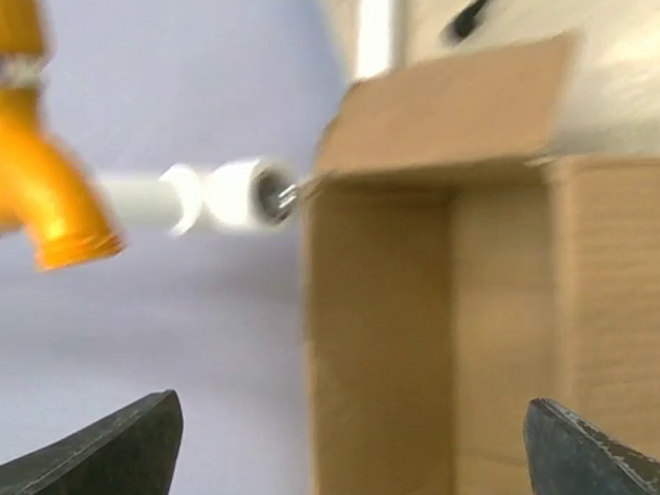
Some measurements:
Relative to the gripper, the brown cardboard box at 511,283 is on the right.
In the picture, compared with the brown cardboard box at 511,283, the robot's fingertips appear lower.
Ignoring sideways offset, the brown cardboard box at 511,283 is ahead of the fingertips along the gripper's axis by 19.3 cm.
